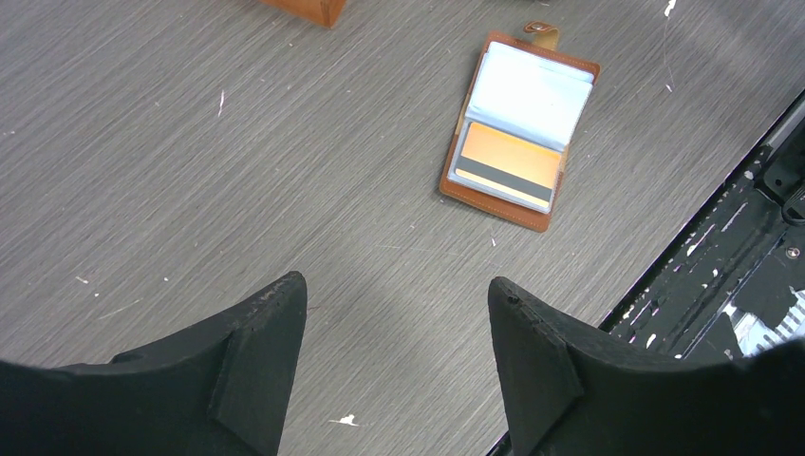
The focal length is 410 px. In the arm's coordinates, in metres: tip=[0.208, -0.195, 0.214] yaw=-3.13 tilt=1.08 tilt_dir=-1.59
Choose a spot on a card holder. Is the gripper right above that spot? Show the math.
Card holder: pixel (517, 128)
Where the gripper would land: (386, 300)
Error right in the picture ≈ 0.114 m
Error up in the picture ≈ 0.150 m
Picture right, in the arm's axes = (cos(yaw), sin(yaw)) = (cos(-3.13), sin(-3.13)) = (-1.000, -0.012)
Picture up, in the arm's axes = (-sin(yaw), cos(yaw)) = (0.012, -1.000)
Move = error right × picture right + error up × picture up = 0.114 × (-1.000, -0.012) + 0.150 × (0.012, -1.000) = (-0.112, -0.151) m
Goal = tip + move = (0.208, -0.195) + (-0.112, -0.151) = (0.096, -0.346) m
Length of the move = √((-0.112)² + (-0.151)²) = 0.188 m
Lined up (within 0.02 m)? 0.188 ≥ 0.02, so no
